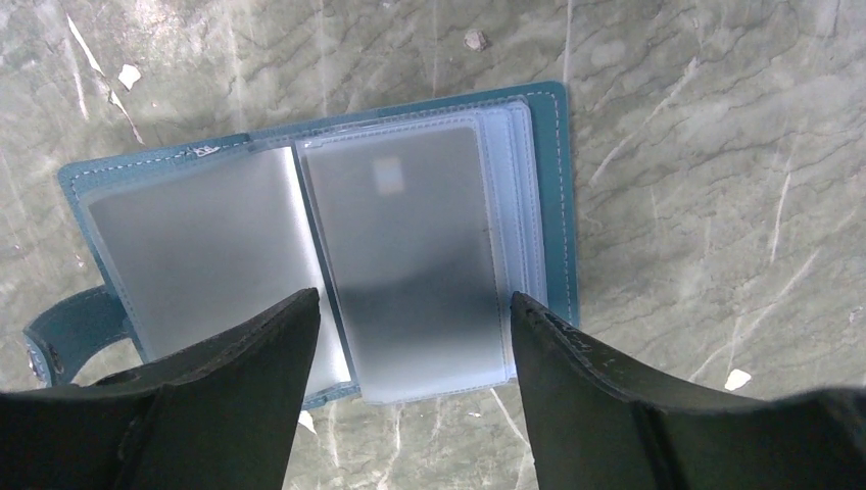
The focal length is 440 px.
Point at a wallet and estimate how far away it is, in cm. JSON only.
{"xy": [392, 206], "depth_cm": 14.2}
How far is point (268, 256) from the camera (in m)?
0.146
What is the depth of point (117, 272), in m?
0.137
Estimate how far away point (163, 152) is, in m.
0.131
